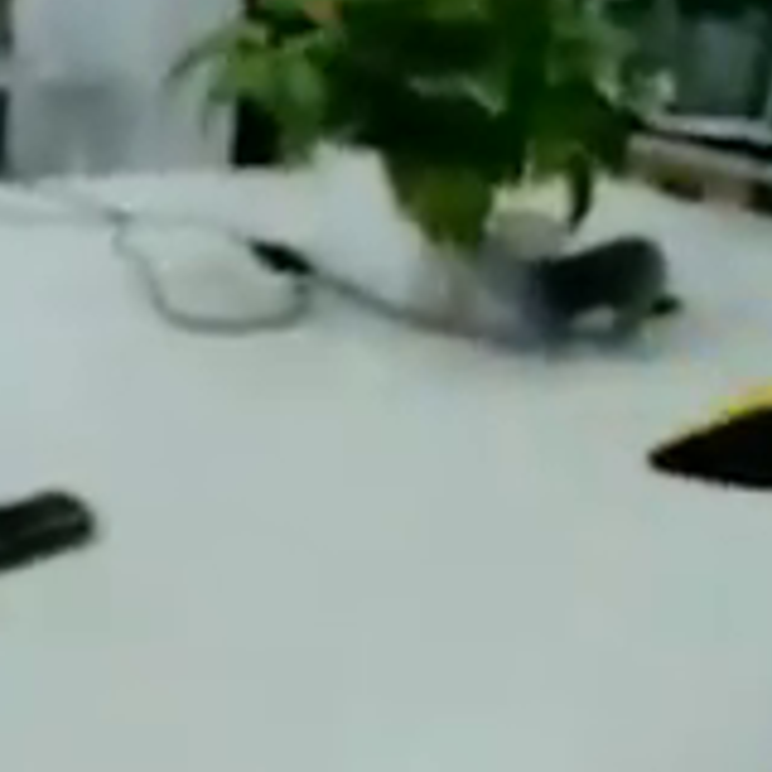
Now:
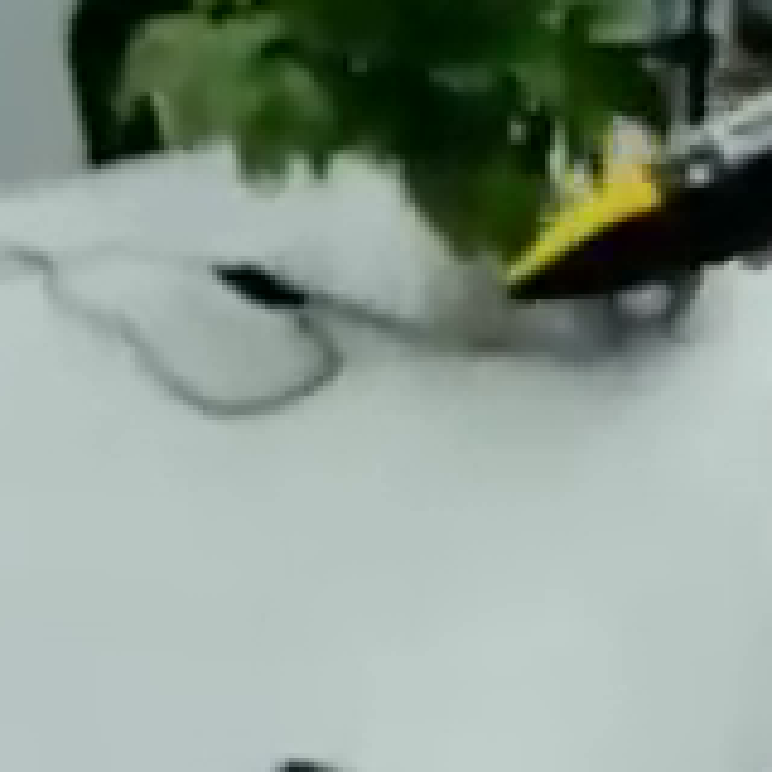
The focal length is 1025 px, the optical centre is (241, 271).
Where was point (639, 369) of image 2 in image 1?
[563, 368]
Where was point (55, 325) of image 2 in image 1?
[104, 257]
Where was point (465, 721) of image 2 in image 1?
[210, 516]
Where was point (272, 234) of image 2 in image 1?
[308, 222]
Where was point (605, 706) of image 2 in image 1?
[325, 538]
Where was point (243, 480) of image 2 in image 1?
[170, 363]
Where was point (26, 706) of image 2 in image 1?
out of view
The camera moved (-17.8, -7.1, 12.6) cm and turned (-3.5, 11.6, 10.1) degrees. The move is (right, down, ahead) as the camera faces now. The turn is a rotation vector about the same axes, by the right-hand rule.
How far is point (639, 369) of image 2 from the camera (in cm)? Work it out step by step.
In image 1: (563, 368)
Lens distortion: too large to triangulate
Estimated depth ≈ 66.0 cm
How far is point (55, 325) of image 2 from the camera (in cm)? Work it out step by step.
In image 1: (104, 257)
Lens distortion: small
Corrected for the turn = (104, 257) rotated by (3.5, -11.6, -10.1) degrees = (-122, 237)
Parallax in x = -122 - 55 = -177 px
Pixels from centre = -122 - 241 = -363 px
Depth = (focal length · move right - pixels from centre · move ahead) / parallax = (1025 · (-17.8) - (-363) · 12.6) / (-177) = (-18245 - (-4573.8)) / (-177) = -13671.2 / (-177) = 77.2 cm
